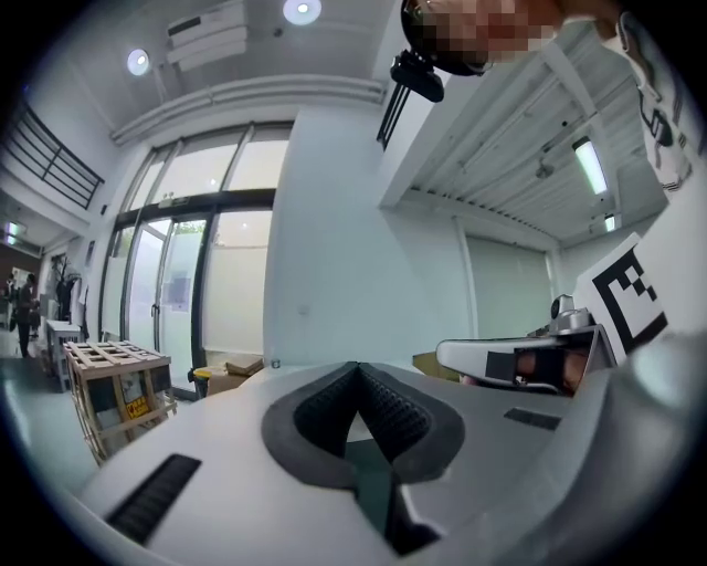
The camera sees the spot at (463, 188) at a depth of one hundred seventy-seven centimetres.
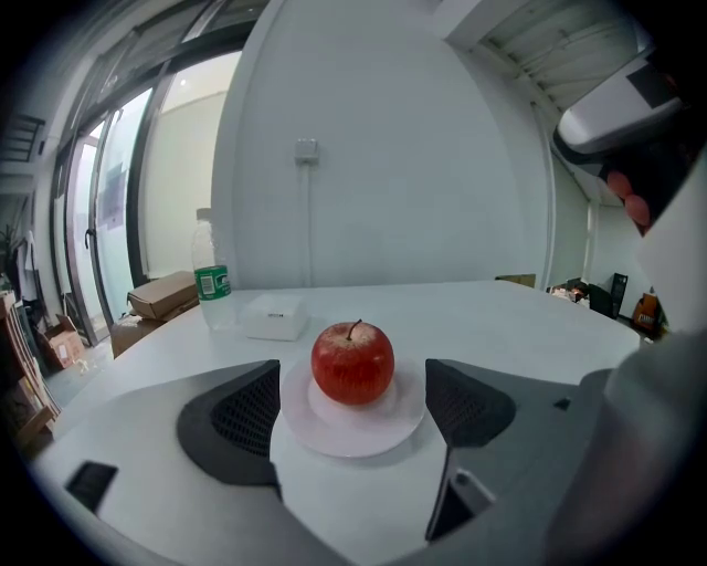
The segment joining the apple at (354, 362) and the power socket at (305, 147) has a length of seventy centimetres.
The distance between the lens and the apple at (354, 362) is twelve centimetres.
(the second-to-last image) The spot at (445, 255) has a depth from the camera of one hundred ninety-three centimetres.
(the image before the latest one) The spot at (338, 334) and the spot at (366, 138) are two hundred sixty-nine centimetres apart.
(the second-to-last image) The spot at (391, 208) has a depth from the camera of one hundred eighty-seven centimetres.
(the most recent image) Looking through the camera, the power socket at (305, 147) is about fifty centimetres away.
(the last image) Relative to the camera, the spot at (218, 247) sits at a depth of fifty-one centimetres.
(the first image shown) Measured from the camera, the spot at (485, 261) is two hundred thirty-five centimetres away.
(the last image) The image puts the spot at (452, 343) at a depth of twenty-five centimetres.
